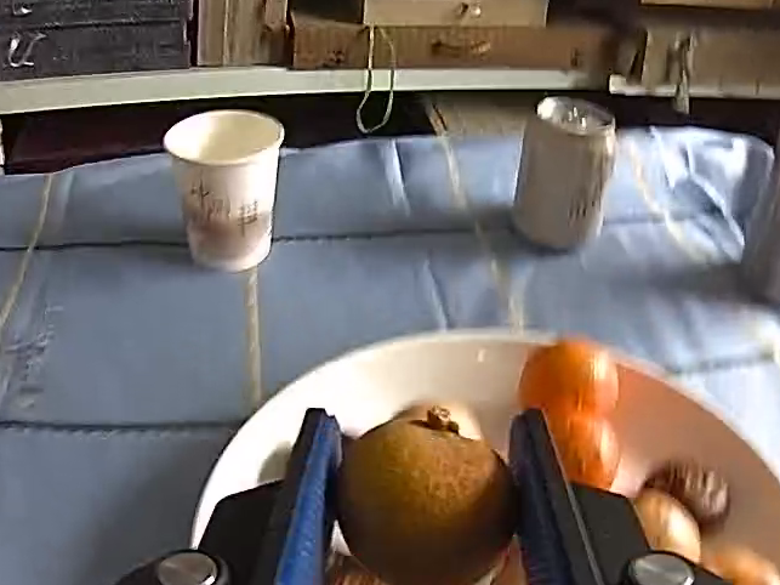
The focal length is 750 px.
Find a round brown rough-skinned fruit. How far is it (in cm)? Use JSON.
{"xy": [427, 515], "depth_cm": 10.4}
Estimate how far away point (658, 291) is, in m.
0.488
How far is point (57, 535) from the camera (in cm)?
28.9
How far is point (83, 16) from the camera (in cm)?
117.0
